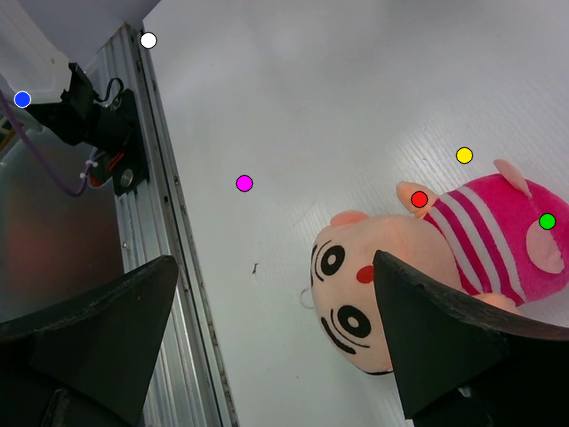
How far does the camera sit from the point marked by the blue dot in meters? The point marked by the blue dot is at a depth of 0.432 metres.
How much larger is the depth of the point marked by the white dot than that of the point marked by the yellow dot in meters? The distance from the camera to the point marked by the white dot minus the distance to the point marked by the yellow dot comes out to 0.337 metres.
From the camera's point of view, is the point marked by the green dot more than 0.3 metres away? no
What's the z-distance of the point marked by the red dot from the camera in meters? The point marked by the red dot lies at roughly 0.246 metres from the camera.
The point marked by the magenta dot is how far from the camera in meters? The camera depth at the point marked by the magenta dot is 0.416 metres.
